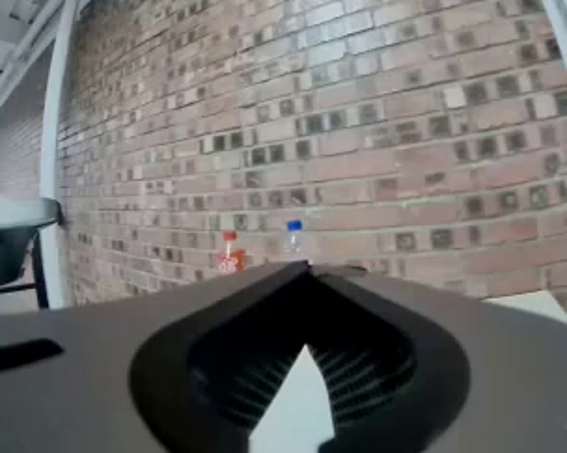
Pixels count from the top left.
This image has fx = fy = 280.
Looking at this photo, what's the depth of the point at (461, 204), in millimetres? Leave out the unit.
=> 551
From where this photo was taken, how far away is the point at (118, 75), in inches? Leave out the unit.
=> 43.8
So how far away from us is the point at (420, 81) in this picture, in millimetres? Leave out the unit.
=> 527
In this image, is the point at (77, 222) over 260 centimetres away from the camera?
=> no
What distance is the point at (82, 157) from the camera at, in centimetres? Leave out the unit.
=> 136.1
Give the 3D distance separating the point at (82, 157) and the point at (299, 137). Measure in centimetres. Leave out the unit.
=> 131.9
